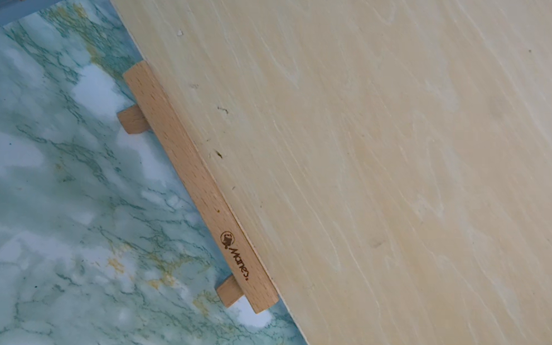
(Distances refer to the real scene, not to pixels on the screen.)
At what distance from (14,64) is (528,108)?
340 millimetres

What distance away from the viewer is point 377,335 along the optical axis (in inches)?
10.66

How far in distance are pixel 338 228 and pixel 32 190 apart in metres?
0.205

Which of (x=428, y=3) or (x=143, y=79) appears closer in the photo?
(x=428, y=3)

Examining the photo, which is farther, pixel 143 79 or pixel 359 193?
pixel 143 79

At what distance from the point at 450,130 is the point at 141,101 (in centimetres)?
22.3

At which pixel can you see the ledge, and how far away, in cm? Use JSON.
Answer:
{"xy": [198, 184], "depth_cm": 29.6}

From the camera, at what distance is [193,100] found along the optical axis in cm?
28.5

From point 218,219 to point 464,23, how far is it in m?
0.206

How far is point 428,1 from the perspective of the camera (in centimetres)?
21.7

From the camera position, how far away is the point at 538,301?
22.9cm

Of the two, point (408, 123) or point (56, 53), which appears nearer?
point (408, 123)

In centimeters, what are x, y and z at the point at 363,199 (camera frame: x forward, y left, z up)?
(25.2, -6.1, -1.8)

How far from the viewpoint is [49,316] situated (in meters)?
0.227

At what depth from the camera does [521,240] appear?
22.6 centimetres

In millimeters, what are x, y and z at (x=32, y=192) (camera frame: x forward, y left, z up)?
(251, 157, -13)

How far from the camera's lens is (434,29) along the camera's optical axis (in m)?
0.218

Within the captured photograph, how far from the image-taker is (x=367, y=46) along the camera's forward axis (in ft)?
0.759
